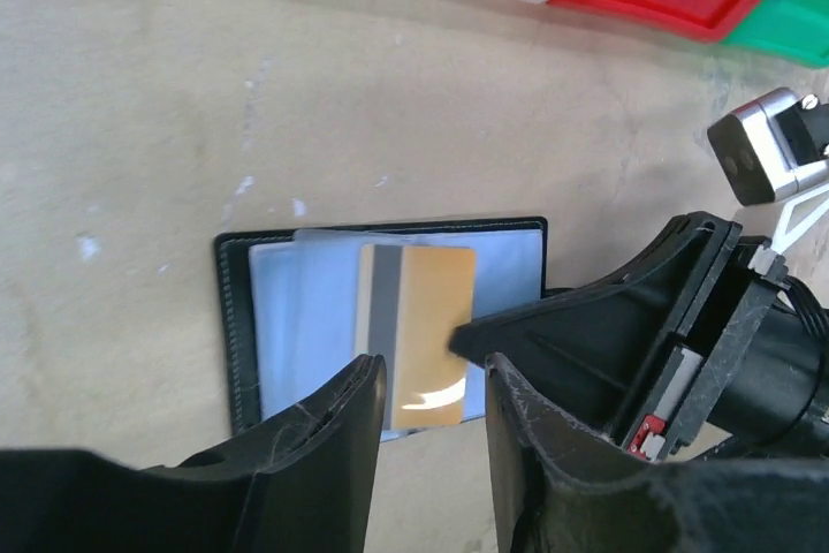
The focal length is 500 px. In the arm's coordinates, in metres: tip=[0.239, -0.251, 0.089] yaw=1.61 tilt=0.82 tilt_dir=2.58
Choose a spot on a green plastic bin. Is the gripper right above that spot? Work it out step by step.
Green plastic bin: at (808, 31)
Spot straight below the gripper: (350, 313)
Error right in the image ≈ 0.268 m
Error up in the image ≈ 0.144 m
Image right, in the arm's axes = (cos(yaw), sin(yaw)) = (cos(1.61), sin(1.61)) = (-0.039, 0.999)
Image up, in the arm's axes = (-sin(yaw), cos(yaw)) = (-0.999, -0.039)
Move = error right * image right + error up * image up = 0.268 * (-0.039, 0.999) + 0.144 * (-0.999, -0.039) = (-0.154, 0.262) m
Target = tip + move = (0.239, -0.251) + (-0.154, 0.262) = (0.085, 0.011) m
Distance to move = sqrt((-0.154)^2 + 0.262^2) = 0.304 m
Lined up (within 0.02 m)? 0.304 >= 0.02, so no
